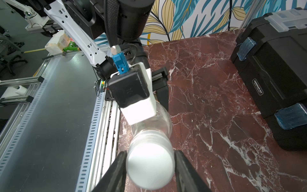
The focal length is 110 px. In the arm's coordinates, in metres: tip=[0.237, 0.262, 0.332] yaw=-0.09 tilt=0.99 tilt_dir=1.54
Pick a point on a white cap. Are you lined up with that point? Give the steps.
White cap: at (149, 168)
Where the gripper would land if lowered vertically: (151, 155)
Gap right in the picture ≈ 0.000 m
Gap up in the picture ≈ -0.008 m
Picture right, in the arm's axes = (cos(yaw), sin(yaw)) = (cos(-0.09), sin(-0.09)) = (0.996, -0.090)
Picture up, in the arm's axes = (-sin(yaw), cos(yaw)) = (0.090, 0.996)
Move = gap right × picture right + gap up × picture up = 0.000 × (0.996, -0.090) + (-0.008) × (0.090, 0.996) = (-0.001, -0.008) m
Goal = tip + move = (0.237, 0.262) + (-0.001, -0.008) = (0.236, 0.254) m
Length of the move = √((-0.001)² + (-0.008)²) = 0.008 m
Lined up (within 0.02 m)? 0.008 < 0.02, so yes
